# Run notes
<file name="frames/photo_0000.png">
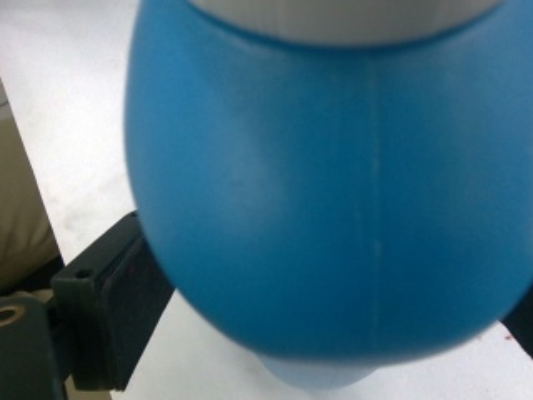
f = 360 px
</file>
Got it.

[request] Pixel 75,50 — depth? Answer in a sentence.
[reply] That's 29 cm.
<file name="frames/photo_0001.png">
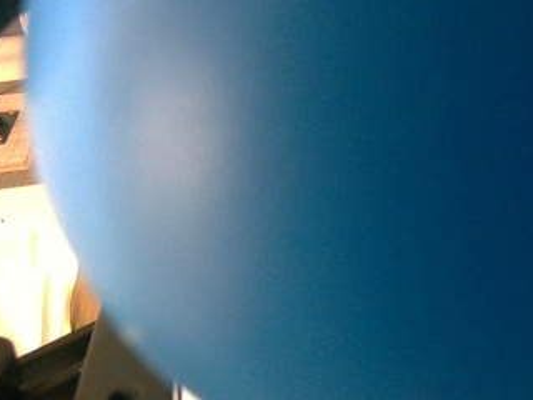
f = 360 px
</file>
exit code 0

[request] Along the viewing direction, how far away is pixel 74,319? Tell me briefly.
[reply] Close to 39 cm.
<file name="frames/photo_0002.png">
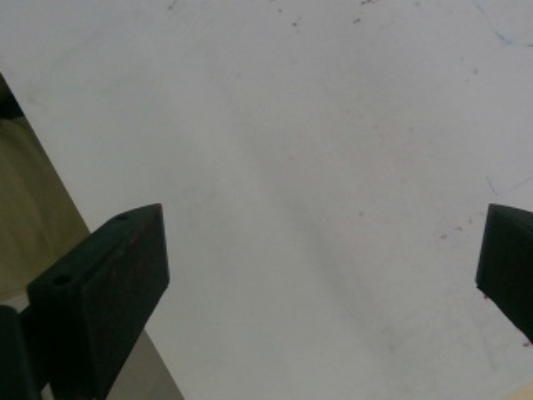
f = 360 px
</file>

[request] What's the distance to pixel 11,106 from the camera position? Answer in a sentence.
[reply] It's roughly 45 cm from the lens.
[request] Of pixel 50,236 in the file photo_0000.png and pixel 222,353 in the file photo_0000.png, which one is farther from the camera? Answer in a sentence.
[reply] It would be pixel 50,236 in the file photo_0000.png.
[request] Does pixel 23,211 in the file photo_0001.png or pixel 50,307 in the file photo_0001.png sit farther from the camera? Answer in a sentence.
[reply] Pixel 23,211 in the file photo_0001.png is further.
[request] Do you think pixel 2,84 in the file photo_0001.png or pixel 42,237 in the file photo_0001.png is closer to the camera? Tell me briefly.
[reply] Looks like pixel 42,237 in the file photo_0001.png.
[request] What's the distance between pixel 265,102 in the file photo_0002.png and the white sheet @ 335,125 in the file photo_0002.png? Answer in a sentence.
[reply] They're about 5 cm apart.
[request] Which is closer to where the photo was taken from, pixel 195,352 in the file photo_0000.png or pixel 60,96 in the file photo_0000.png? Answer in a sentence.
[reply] Pixel 195,352 in the file photo_0000.png is closest.
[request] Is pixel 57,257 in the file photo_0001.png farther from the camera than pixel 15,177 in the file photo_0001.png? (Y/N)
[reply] N
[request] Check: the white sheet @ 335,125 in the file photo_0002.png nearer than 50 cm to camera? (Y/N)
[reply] Y
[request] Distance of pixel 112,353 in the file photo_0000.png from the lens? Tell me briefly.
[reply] About 7 cm from the camera.
